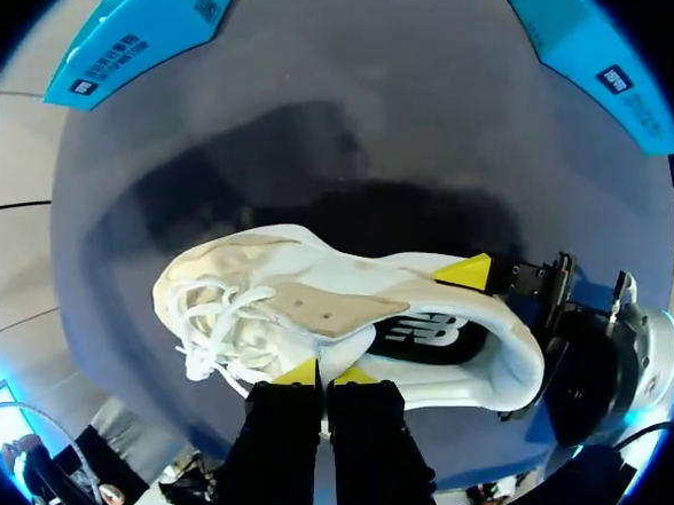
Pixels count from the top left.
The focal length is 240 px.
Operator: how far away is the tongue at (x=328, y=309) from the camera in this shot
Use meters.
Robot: 0.098 meters
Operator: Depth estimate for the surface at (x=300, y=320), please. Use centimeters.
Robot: 9.4 centimeters
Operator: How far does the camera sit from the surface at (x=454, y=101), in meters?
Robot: 0.170 meters
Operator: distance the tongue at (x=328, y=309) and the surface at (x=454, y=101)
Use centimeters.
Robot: 20.9 centimeters
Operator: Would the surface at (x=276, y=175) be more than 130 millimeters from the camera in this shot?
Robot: yes
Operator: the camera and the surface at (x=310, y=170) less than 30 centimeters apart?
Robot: yes
